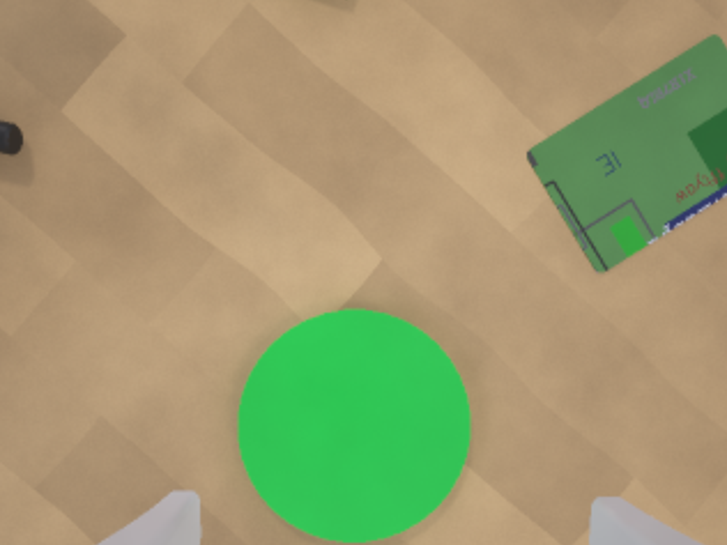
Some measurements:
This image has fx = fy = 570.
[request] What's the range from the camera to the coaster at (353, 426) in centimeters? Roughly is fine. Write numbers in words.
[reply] twenty centimetres
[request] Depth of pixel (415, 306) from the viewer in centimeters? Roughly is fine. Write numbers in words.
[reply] twenty-one centimetres
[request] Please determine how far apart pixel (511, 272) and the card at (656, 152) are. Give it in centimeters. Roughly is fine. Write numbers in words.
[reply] seven centimetres
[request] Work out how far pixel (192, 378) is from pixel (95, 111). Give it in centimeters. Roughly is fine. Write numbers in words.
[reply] ten centimetres
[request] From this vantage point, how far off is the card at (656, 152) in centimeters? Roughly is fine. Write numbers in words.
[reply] twenty-two centimetres
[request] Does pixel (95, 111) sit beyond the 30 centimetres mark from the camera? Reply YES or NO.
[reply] NO
